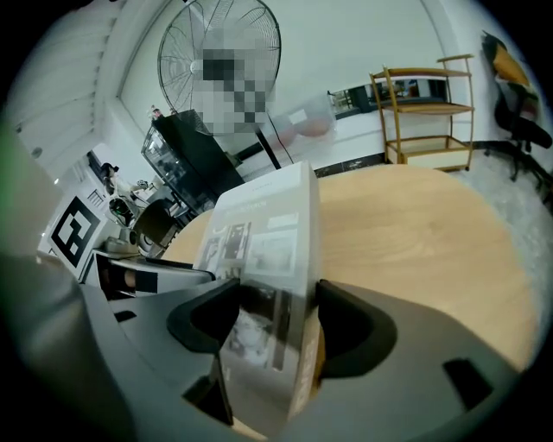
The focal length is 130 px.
The book at (263, 232) lies at roughly 0.107m from the camera.
In the depth comparison of the point at (245, 254) and the point at (299, 303), the closer one is the point at (299, 303).
When the point at (299, 284) and the point at (195, 201) are compared by distance to the camera, the closer is the point at (299, 284).
The camera's distance to the point at (359, 129) comes out to 0.740m.
In this photo, of the point at (301, 218) and the point at (275, 138), the one closer to the camera is the point at (301, 218).
